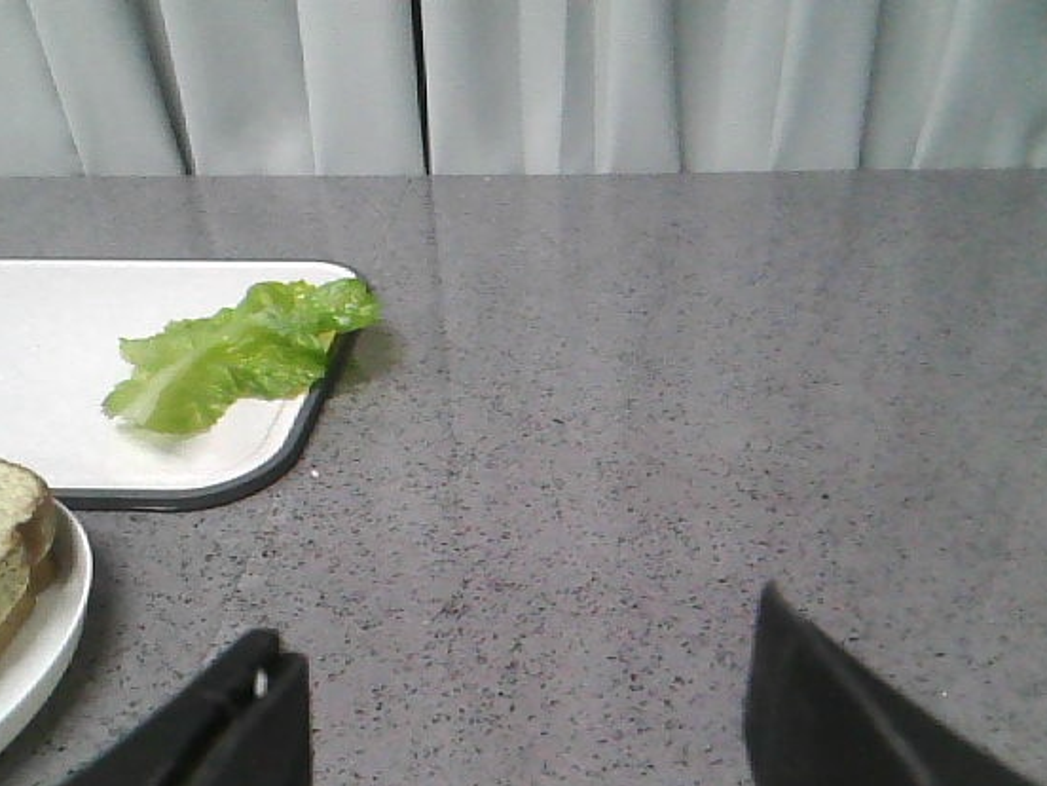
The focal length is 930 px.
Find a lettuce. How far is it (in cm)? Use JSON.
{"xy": [239, 350], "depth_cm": 47.7}
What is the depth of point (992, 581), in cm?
35.4
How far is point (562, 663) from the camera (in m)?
0.326
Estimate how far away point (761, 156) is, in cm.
74.0
